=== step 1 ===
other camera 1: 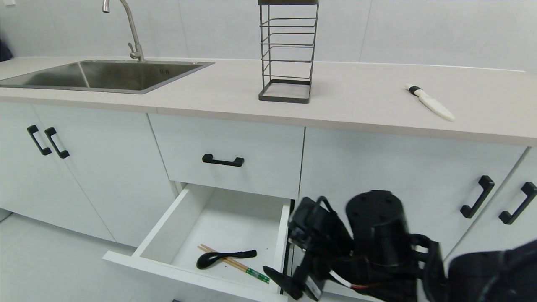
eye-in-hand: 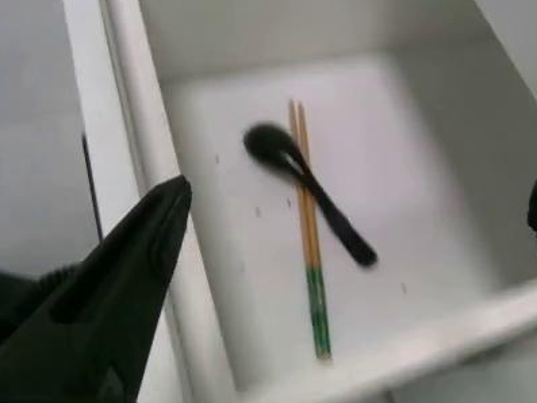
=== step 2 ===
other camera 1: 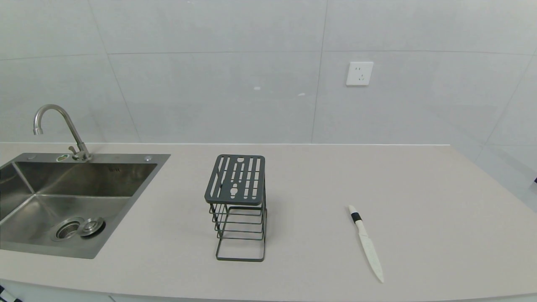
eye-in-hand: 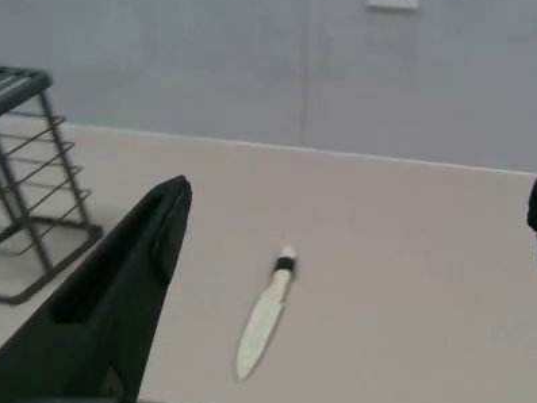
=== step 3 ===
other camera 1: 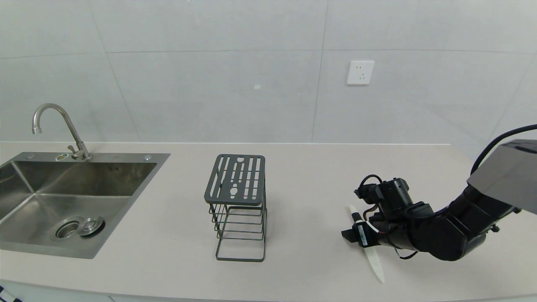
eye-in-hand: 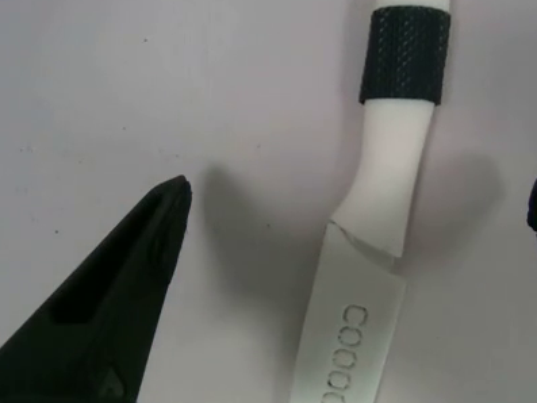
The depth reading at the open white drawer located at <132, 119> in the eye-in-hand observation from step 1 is 26 centimetres.
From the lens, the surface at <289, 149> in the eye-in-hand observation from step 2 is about 78 centimetres away.
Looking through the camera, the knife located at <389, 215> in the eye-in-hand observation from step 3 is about 12 centimetres away.
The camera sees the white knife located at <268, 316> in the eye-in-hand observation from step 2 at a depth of 45 centimetres.
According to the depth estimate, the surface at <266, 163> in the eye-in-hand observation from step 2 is 74 centimetres from the camera.
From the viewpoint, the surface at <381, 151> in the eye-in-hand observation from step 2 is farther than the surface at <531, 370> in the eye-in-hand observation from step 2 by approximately 46 centimetres.
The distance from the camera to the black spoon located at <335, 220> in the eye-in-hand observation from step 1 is 38 centimetres.
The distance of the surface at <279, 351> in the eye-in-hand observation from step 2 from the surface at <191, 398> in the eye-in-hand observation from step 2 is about 9 centimetres.
